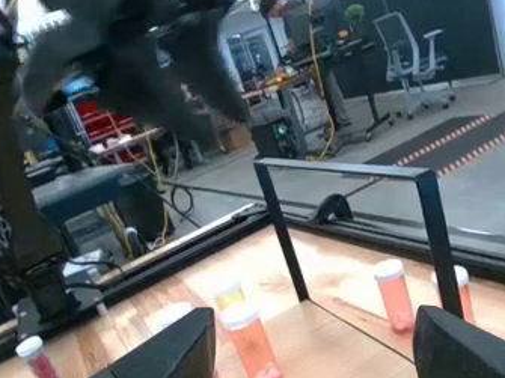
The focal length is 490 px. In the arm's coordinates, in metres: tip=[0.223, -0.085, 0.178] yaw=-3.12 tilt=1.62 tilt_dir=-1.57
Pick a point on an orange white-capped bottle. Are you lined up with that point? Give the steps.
Orange white-capped bottle: pixel (388, 271)
Going straight down, the gripper lands: below the image
Error right in the image ≈ 0.051 m
Error up in the image ≈ 0.269 m
Image right, in the arm's axes = (cos(yaw), sin(yaw)) = (cos(-3.12), sin(-3.12)) = (-1.000, -0.022)
Image up, in the arm's axes = (-sin(yaw), cos(yaw)) = (0.022, -1.000)
Move = error right × image right + error up × image up = 0.051 × (-1.000, -0.022) + 0.269 × (0.022, -1.000) = (-0.045, -0.270) m
Target = tip + move = (0.223, -0.085) + (-0.045, -0.270) = (0.178, -0.355) m
Length of the move = √((-0.045)² + (-0.270)²) = 0.274 m
Lined up (within 0.02 m)? 0.274 ≥ 0.02, so no
